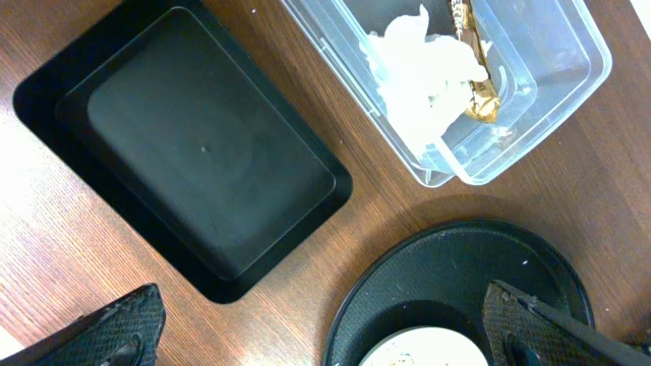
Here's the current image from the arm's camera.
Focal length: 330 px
Query: Can you see if the black tray @ (153, 105) is left of the fingertips?
Result: Yes
Query: Forward gap along the approach axis between gripper tips and the black tray @ (153, 105)?
Result: 26.4 cm
Query: What is the current distance between the fingertips and the foil wrapper?
Result: 34.3 cm
